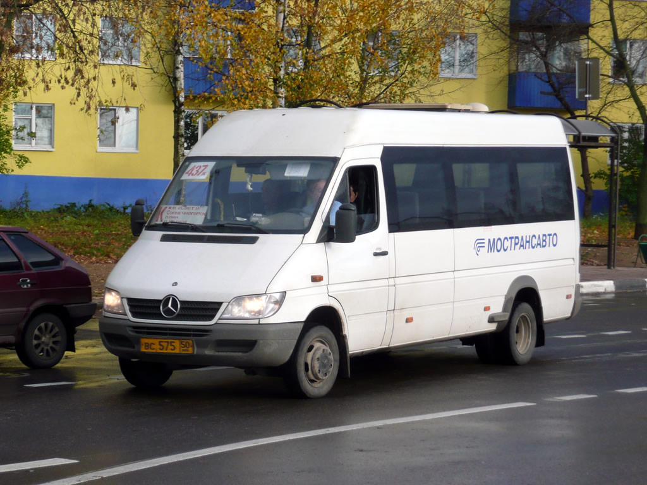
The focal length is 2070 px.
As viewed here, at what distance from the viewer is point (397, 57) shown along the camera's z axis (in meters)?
43.3

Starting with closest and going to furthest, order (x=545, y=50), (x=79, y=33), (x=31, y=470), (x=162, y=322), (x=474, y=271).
(x=31, y=470) → (x=162, y=322) → (x=474, y=271) → (x=79, y=33) → (x=545, y=50)

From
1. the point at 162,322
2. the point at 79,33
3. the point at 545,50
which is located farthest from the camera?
the point at 545,50

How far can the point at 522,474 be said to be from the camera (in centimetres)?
1206

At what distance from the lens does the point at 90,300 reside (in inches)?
846

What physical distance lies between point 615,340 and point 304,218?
884 centimetres

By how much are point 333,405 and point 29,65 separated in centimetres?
2251

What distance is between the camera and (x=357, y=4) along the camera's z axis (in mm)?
40066

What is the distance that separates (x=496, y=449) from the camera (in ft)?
43.9

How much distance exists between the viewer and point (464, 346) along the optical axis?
2436cm

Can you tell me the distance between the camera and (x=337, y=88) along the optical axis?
40.2 meters

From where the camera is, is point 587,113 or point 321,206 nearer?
point 321,206

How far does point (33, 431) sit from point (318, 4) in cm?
2635

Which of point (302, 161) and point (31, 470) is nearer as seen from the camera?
point (31, 470)

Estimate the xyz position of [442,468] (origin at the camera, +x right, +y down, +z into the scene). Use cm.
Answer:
(71, 134, 1232)

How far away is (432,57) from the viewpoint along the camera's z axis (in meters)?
43.9

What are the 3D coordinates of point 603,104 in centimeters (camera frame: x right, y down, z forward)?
(798, -393, 5908)

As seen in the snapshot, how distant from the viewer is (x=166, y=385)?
1869cm

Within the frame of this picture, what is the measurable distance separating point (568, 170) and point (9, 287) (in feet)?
22.3

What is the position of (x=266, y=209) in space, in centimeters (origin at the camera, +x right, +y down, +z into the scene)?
(-48, -27, 1750)

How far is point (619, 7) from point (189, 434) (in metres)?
58.4

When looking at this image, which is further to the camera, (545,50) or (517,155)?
(545,50)

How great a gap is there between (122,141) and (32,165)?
128 inches
